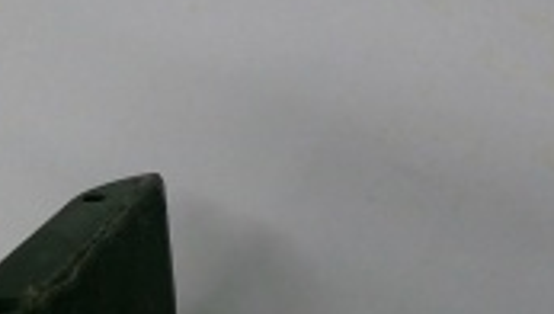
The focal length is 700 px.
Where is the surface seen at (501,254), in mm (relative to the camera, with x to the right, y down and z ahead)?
(40, 17, 119)

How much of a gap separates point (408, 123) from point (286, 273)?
0.038 m

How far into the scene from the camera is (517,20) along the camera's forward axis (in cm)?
14.1

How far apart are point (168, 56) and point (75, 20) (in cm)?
2.5

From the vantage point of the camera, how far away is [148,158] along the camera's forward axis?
0.466 feet

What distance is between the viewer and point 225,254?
0.424ft

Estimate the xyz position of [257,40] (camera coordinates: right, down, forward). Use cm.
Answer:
(-0.3, -2.5, 15.1)

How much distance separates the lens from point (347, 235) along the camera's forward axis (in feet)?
0.414

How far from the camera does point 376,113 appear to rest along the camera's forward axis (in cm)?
13.7

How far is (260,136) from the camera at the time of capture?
0.140 meters

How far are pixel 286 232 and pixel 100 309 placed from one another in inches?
2.15

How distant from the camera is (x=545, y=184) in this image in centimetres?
12.3

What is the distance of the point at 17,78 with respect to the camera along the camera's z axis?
157mm

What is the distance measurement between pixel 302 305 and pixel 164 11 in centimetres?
7.5

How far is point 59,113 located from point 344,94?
5.9 cm

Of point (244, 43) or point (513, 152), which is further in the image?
point (244, 43)

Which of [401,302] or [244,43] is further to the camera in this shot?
[244,43]

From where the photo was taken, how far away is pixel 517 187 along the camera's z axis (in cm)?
12.4

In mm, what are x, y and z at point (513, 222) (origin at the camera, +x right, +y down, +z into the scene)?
(43, 12, 121)

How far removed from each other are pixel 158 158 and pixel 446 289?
0.202 feet
